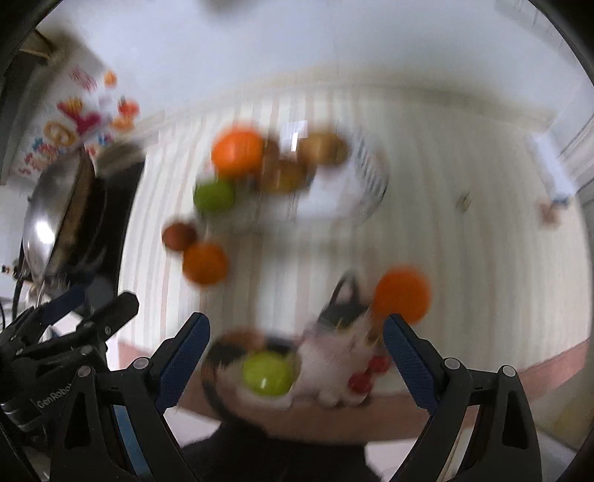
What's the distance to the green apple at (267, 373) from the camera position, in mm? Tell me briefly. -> That's 227 mm.
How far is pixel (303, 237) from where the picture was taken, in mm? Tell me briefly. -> Its depth is about 295 mm.
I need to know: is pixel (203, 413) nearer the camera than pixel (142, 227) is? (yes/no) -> yes
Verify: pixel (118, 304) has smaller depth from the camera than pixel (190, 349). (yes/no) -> no
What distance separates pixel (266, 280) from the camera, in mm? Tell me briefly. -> 295 mm, roughly.
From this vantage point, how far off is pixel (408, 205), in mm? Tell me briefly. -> Its depth is about 271 mm.
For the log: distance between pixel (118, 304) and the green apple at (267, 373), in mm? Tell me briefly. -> Just about 172 mm.
